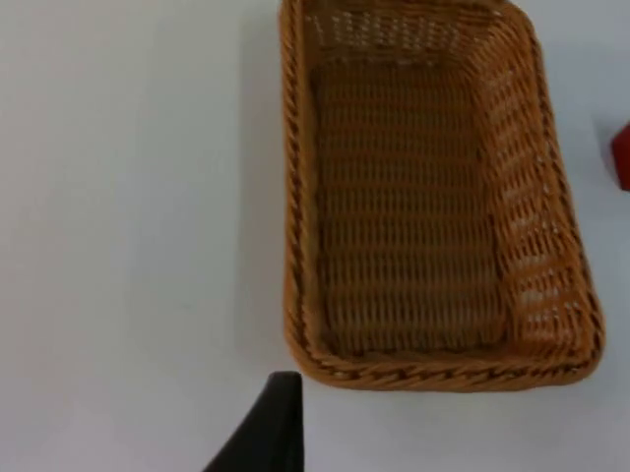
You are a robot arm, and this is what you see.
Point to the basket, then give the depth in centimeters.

422,196, 43 cm

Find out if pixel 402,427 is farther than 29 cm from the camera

Yes

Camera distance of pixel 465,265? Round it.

Approx. 42 cm

